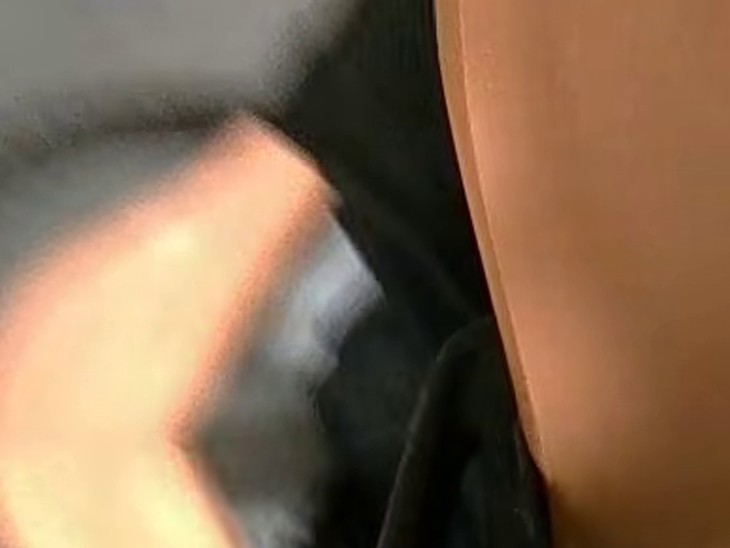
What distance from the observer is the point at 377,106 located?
0.238 meters

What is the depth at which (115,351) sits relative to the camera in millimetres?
240

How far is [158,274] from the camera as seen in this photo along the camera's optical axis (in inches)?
9.42

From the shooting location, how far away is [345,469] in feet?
0.834

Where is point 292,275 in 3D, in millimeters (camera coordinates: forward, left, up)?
(242, 13, -1)

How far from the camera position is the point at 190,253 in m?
0.238

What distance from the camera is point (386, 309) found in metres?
0.248

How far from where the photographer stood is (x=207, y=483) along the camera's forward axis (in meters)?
0.251

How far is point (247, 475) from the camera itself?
0.254 metres

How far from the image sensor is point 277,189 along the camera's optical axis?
23.6 centimetres
